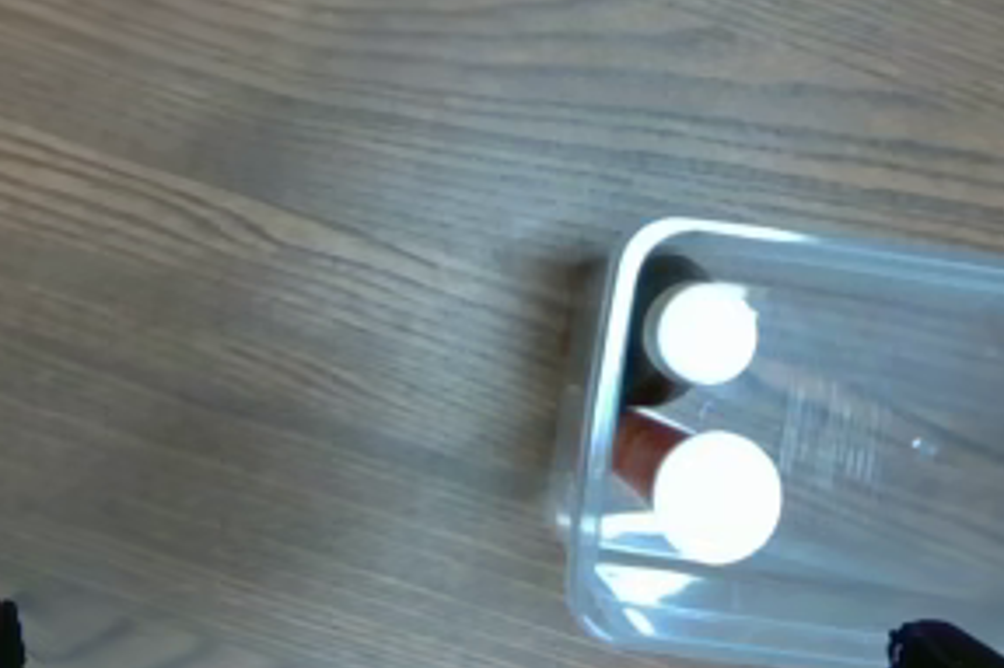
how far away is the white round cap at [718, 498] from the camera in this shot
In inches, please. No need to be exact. 12 in, roughly.
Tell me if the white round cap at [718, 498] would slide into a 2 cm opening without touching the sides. no
